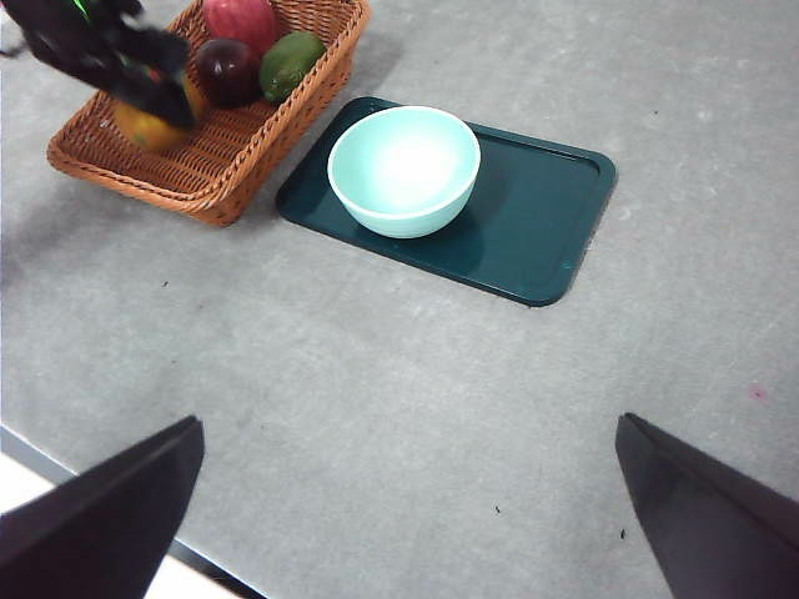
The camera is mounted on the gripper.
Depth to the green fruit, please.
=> 0.519 m
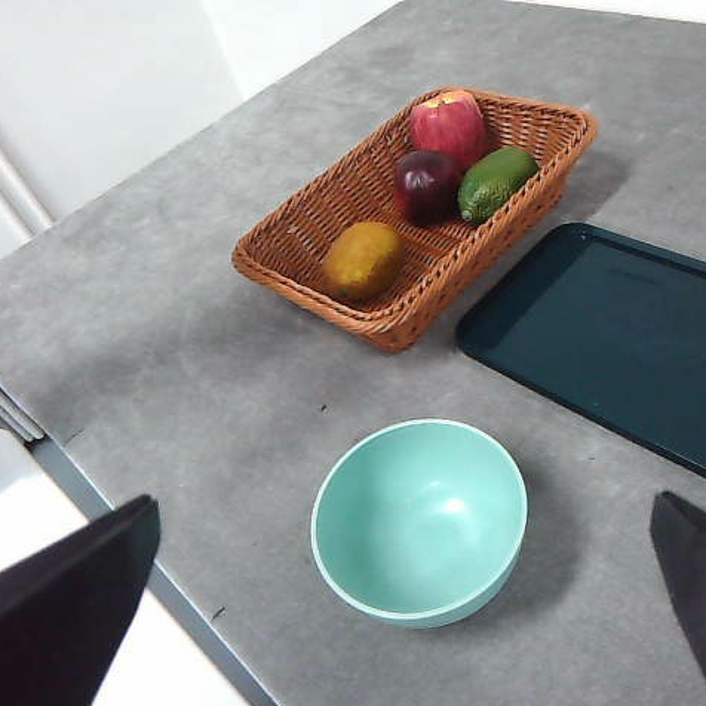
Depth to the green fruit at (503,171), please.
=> 0.541 m
